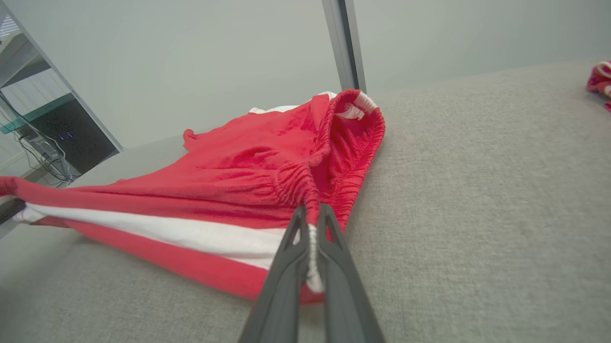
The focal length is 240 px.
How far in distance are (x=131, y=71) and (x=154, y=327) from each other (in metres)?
0.94

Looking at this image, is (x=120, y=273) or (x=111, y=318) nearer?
(x=111, y=318)

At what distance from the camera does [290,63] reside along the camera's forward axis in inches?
26.99

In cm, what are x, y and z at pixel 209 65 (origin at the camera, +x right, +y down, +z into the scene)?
(-28.9, -32.0, 74.6)

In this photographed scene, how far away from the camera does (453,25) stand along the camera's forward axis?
0.54 m

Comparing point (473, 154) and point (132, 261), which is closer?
point (473, 154)

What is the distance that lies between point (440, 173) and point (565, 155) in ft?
0.26

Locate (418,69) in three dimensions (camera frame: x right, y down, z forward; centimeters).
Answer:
(28.3, -25.5, 61.3)

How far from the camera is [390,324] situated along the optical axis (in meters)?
0.11

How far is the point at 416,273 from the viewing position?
0.12 metres

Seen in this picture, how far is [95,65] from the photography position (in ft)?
2.74

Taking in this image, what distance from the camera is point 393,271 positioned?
12.8 centimetres

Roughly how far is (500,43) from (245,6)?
610 mm

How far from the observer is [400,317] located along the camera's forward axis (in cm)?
11.0

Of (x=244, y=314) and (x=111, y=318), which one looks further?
(x=111, y=318)

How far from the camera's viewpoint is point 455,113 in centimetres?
23.7

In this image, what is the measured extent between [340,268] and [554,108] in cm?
25.6
